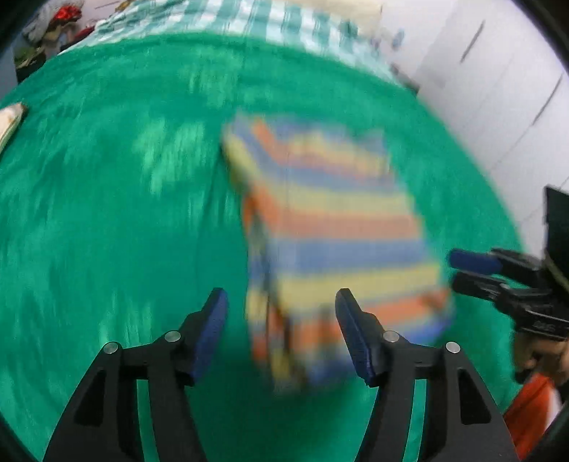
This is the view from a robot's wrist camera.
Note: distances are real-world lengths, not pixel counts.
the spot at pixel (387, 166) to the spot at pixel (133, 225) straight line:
0.32 metres
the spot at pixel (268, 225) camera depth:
0.17 metres
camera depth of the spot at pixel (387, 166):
0.29 metres
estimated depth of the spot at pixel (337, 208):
0.21 metres
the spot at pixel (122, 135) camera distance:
0.19 metres
